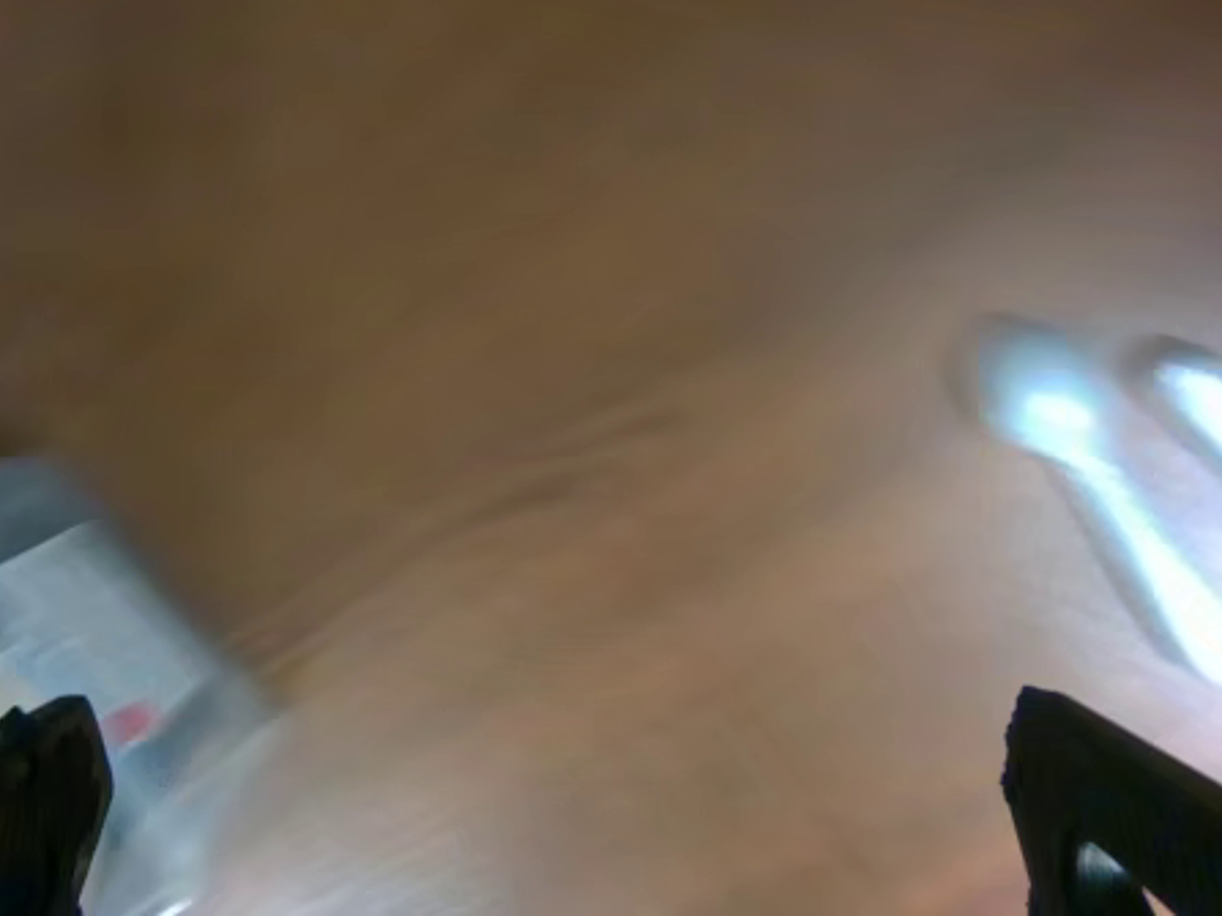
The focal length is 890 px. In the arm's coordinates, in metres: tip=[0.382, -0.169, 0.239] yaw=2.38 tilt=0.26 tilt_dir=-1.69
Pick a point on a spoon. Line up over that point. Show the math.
Spoon: at (1042, 381)
Going straight down, the gripper lands at: (640, 370)
Error right in the image ≈ 0.139 m
Error up in the image ≈ 0.002 m
Image right, in the arm's axes = (cos(yaw), sin(yaw)) = (cos(2.38), sin(2.38)) = (-0.724, 0.690)
Image up, in the arm's axes = (-sin(yaw), cos(yaw)) = (-0.690, -0.724)
Move = error right · image right + error up · image up = 0.139 · (-0.724, 0.690) + 0.002 · (-0.690, -0.724) = (-0.102, 0.094) m
New position = tip + move = (0.382, -0.169) + (-0.102, 0.094) = (0.280, -0.075) m
Distance to move = √((-0.102)² + 0.094²) = 0.139 m
Already lined up (within 0.02 m)? 0.139 ≥ 0.02, so no
